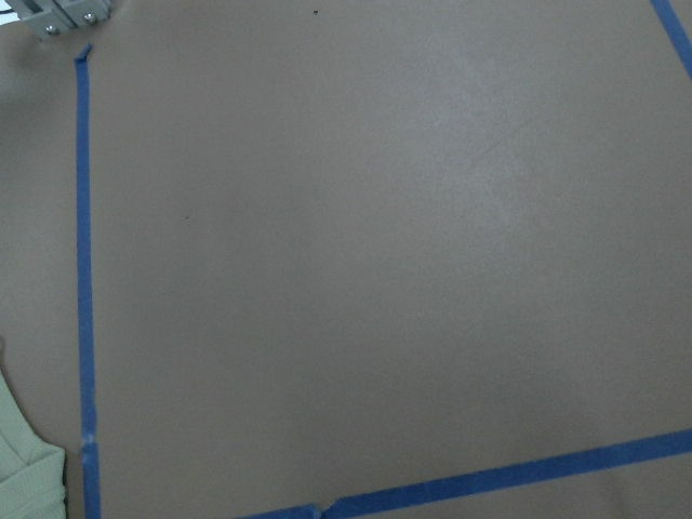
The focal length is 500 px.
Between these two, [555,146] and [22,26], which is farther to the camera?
[22,26]

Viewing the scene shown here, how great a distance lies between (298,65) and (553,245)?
206 mm

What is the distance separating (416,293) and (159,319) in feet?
0.52

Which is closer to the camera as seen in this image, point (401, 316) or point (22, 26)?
point (401, 316)

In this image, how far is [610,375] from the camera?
9.72 inches

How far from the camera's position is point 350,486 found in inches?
9.99

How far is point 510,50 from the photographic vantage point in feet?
1.03

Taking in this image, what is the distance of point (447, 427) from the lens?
0.835ft

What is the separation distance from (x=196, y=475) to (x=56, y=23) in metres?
0.36

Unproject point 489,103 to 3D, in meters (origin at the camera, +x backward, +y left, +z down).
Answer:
(-0.306, -0.087, -0.095)

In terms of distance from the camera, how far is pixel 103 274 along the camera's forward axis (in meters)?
0.33

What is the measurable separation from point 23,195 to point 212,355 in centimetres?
19.9

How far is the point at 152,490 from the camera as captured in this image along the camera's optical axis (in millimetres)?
274

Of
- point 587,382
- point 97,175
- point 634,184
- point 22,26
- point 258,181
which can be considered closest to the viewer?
point 587,382

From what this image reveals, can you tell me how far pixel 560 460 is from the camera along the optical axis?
0.24m

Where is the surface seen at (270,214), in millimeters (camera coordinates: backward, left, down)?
(-314, 48, -27)

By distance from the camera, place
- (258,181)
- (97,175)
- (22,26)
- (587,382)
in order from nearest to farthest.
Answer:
(587,382), (258,181), (97,175), (22,26)

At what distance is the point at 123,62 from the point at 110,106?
39 millimetres

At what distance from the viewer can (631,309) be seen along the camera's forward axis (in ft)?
0.83

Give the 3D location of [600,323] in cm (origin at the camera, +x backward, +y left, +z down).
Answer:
(-25.5, -12.9, 3.4)

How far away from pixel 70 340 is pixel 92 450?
0.07m

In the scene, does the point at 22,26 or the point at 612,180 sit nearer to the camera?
the point at 612,180

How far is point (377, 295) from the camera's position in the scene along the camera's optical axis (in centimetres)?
28.4
